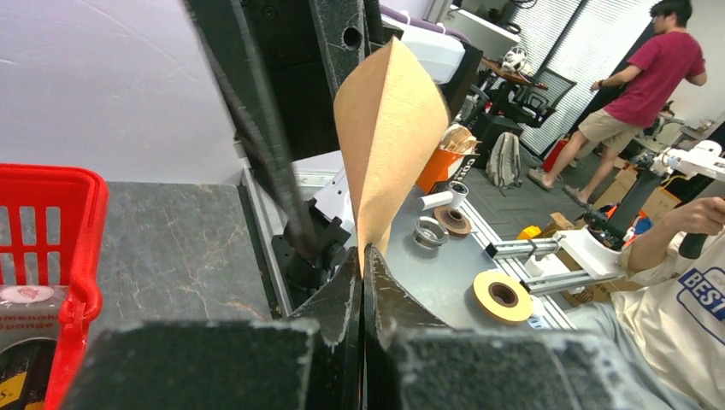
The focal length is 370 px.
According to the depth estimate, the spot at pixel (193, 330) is 33 mm from the camera.
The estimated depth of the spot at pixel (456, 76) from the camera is 480 mm.
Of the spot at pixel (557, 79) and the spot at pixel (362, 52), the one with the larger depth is the spot at pixel (557, 79).
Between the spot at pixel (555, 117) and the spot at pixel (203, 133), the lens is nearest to the spot at pixel (203, 133).
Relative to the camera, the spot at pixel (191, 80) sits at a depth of 626 mm.
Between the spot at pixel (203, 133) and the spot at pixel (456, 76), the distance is 481 mm.
